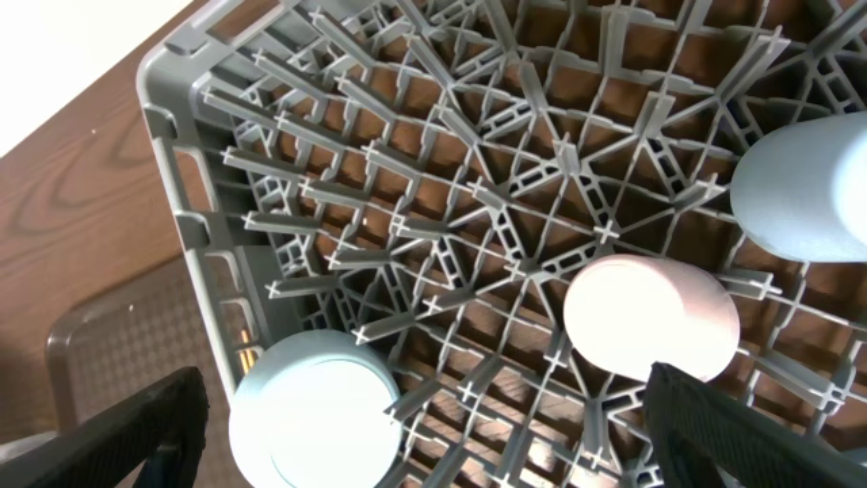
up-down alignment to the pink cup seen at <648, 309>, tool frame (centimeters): down by 4.4
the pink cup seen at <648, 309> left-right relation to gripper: right
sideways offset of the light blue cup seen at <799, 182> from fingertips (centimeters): right by 16.6
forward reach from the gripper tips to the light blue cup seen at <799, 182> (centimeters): 11.9
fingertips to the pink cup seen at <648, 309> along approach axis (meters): 0.104
